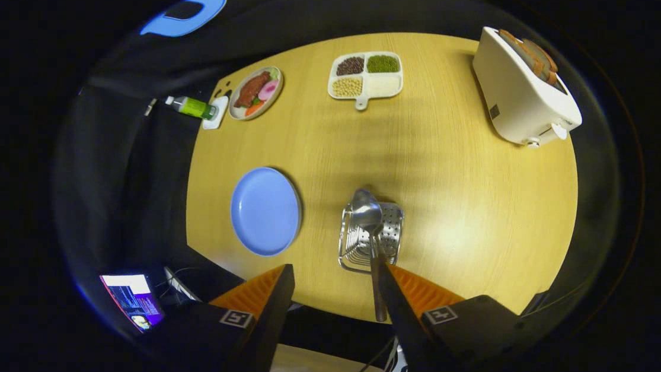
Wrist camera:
What's the distance from my viewpoint to the pale wood-grain table at (474, 210)? Use centimeters. Just the number. -> 25.5
closer to camera: pixel (293, 113) or pixel (356, 314)? -> pixel (356, 314)
Any idea how far the pale wood-grain table at (474, 210) is from pixel (293, 104)? Use centimeters. Just the number. -> 46.5
Which is farther away in this picture, pixel (293, 104) or pixel (325, 225)? -> pixel (293, 104)
What's the camera depth reading for pixel (379, 150)? Use centimeters. Just the number. -> 33.8
Tell me the distance between pixel (379, 150) and pixel (356, 314). Use centimeters. Just the number. -> 36.9
Say whether pixel (275, 104) sits closer to the lens than pixel (366, 97) does. -> No
